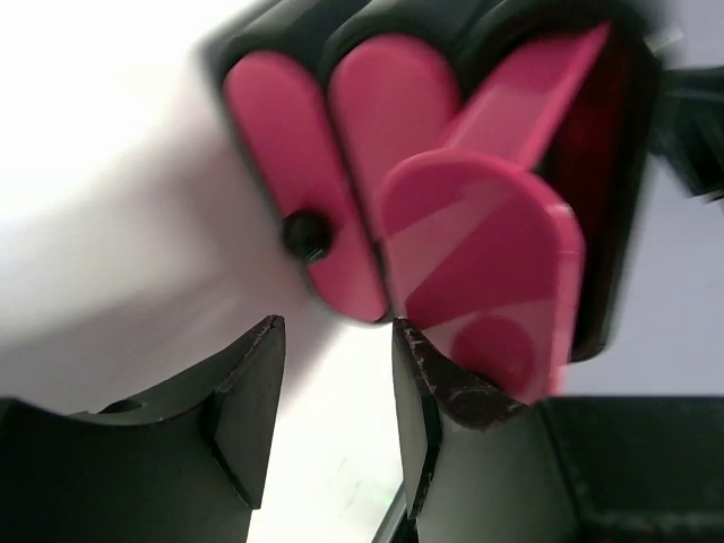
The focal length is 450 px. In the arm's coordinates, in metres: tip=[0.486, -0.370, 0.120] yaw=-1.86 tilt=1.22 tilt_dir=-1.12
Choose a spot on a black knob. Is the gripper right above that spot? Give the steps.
Black knob: at (308, 234)
Where the gripper would land: (143, 294)
Gap right in the picture: about 0.072 m
Gap up in the picture: about 0.021 m
Picture right, in the arm's axes = (cos(yaw), sin(yaw)) = (cos(-1.86), sin(-1.86)) = (-0.285, -0.958)
Picture up, in the arm's axes = (-sin(yaw), cos(yaw)) = (0.958, -0.285)
Move = gap right * picture right + gap up * picture up = 0.072 * (-0.285, -0.958) + 0.021 * (0.958, -0.285) = (0.000, -0.075) m
Target = tip + move = (0.486, -0.370) + (0.000, -0.075) = (0.486, -0.445) m
Distance to move = sqrt(0.000^2 + (-0.075)^2) = 0.075 m
Lined up (within 0.02 m)? 0.075 >= 0.02, so no
